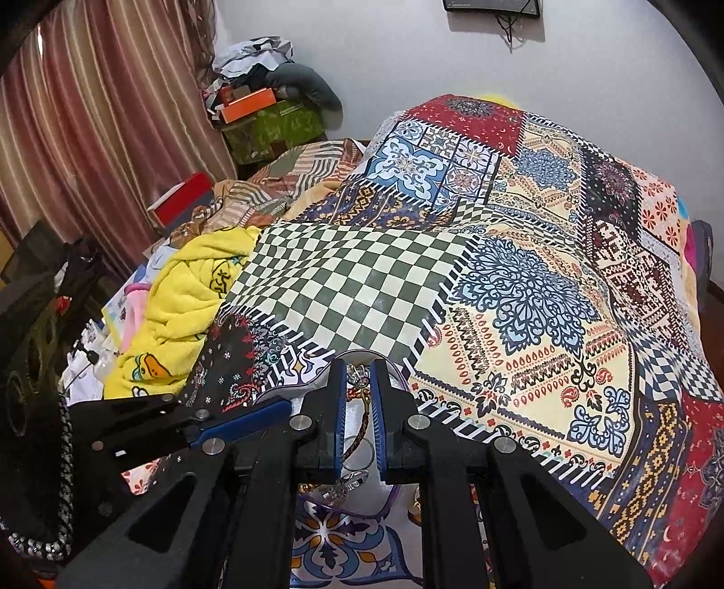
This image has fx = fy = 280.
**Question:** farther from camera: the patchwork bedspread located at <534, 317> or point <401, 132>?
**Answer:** point <401, 132>

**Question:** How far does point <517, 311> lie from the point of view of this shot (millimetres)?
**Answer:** 170mm

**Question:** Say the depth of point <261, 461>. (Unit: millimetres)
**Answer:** 61mm

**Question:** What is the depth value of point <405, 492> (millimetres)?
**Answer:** 140mm

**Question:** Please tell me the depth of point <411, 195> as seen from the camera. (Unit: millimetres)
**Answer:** 404mm

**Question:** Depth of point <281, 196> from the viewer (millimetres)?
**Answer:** 803mm

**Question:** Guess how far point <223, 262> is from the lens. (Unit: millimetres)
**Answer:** 418mm

